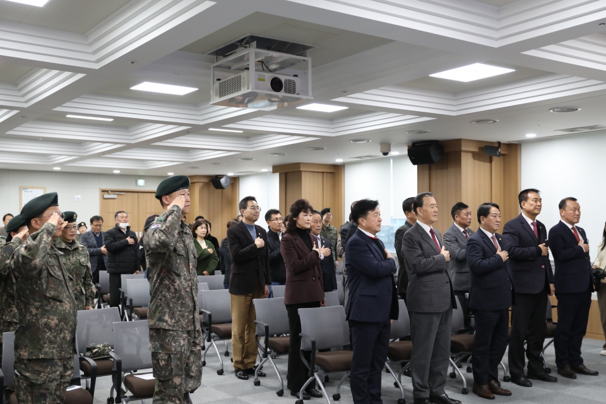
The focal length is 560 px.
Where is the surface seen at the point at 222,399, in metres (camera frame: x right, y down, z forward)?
(-0.73, 1.80, 5.06)

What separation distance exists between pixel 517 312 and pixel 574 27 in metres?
2.74

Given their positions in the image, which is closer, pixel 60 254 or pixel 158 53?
pixel 60 254

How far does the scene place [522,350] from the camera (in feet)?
18.2

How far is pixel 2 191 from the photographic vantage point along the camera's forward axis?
15.2 meters

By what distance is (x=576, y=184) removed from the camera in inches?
359

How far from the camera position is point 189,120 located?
8.37 m

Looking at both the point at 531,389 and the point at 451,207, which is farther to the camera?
the point at 451,207

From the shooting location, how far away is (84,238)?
377 inches

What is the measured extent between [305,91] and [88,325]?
2.93 meters

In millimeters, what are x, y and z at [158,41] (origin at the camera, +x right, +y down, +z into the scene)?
(-1186, -1321, 4619)

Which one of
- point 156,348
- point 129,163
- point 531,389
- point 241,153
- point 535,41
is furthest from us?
point 129,163

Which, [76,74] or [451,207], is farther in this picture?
[451,207]

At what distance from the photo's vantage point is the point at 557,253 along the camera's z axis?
19.3ft

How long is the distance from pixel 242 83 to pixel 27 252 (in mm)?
2620

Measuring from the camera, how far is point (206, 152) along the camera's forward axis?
42.0 ft

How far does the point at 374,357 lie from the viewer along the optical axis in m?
4.45

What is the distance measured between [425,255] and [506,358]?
2804 mm

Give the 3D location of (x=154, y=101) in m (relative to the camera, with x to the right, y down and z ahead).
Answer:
(-2.13, -1.44, 8.04)

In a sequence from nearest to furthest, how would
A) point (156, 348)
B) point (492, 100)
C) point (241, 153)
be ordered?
point (156, 348) → point (492, 100) → point (241, 153)

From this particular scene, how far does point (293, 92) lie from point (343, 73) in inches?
33.7

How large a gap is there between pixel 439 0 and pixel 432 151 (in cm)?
563

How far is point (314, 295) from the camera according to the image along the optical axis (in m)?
5.01
